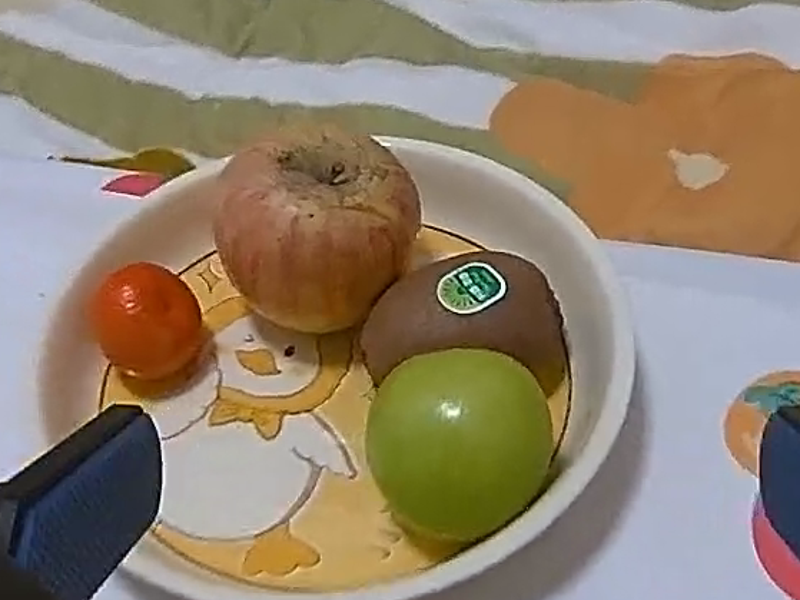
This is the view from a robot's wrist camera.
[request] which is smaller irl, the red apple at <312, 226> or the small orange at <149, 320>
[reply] small orange
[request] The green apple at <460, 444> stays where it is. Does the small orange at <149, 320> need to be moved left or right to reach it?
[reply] right
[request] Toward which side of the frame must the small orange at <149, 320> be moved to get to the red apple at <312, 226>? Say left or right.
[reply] right
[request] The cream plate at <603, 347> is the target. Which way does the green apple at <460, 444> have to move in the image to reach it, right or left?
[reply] right
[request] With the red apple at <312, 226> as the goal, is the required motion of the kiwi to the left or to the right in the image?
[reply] left
